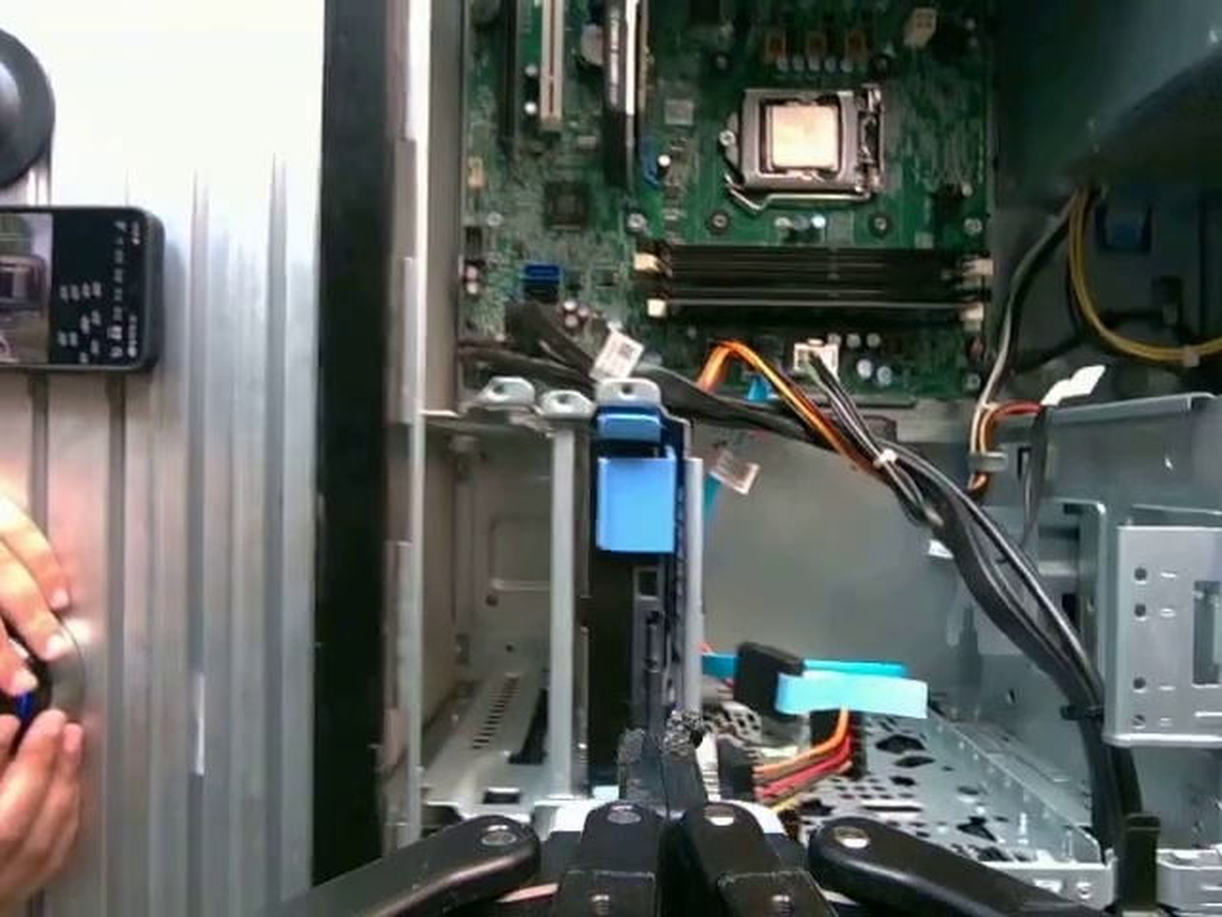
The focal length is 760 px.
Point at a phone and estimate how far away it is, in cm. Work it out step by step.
Position in the image: (83, 291)
Opposite edges: (82, 207), (82, 369)
Span in the image = 369 - 207 = 162 px
Physical span ≈ 7.7 cm
Distance = focal length * physical span / span in the image = 760 * 7.7 / 162 = 36.1 cm
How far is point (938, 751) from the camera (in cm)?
31.0
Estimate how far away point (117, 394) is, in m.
0.368
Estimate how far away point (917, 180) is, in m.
0.349
